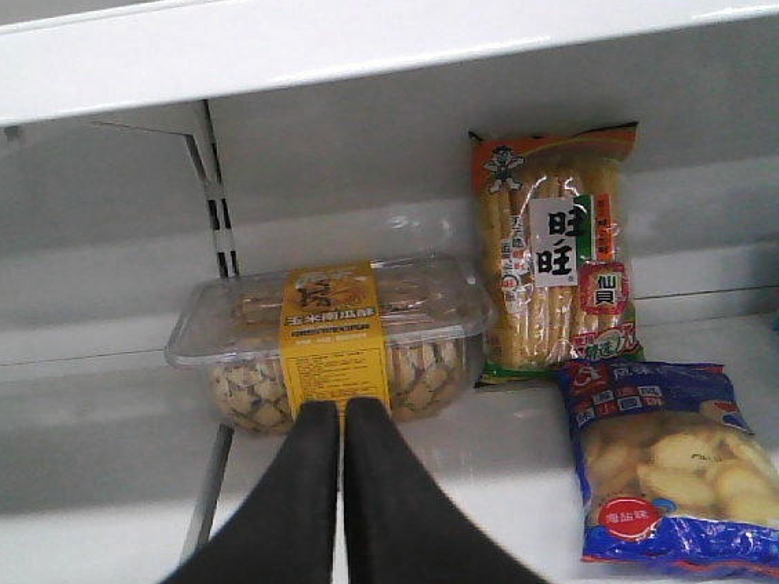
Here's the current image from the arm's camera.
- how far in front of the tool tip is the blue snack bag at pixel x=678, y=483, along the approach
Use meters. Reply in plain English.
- I'd say 0.215 meters.
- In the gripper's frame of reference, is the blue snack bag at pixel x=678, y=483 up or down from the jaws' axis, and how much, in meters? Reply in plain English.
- It's 0.175 meters down.
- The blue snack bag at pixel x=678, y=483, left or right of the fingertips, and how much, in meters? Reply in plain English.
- That's 0.195 meters right.
